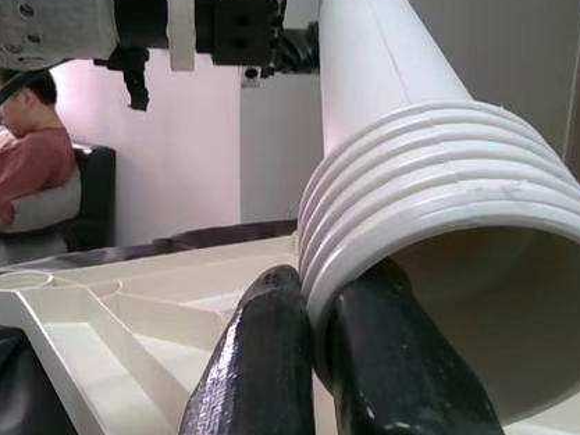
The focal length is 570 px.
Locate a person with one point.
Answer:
(17, 163)

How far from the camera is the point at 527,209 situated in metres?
0.077

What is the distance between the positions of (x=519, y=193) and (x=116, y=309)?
453 mm

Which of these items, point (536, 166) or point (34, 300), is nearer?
point (536, 166)

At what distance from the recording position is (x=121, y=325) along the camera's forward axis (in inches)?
16.44

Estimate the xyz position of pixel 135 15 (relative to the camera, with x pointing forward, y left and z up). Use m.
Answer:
(0.238, 0.065, 0.085)

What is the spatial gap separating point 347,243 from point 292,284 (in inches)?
0.45

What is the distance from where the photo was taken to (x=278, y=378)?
0.064 meters

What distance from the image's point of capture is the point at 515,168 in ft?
0.276

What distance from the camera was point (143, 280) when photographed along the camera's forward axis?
0.523m

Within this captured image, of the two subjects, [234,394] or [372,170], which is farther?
[372,170]

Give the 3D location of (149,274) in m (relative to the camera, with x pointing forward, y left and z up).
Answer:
(0.530, 0.133, -0.054)

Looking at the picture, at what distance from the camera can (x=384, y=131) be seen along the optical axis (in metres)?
0.097

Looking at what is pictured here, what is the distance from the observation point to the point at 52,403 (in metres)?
0.368

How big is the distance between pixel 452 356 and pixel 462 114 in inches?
1.86

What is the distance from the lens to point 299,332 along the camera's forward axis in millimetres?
73

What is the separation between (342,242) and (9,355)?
0.420 m

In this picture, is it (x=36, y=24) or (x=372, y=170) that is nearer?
(x=372, y=170)
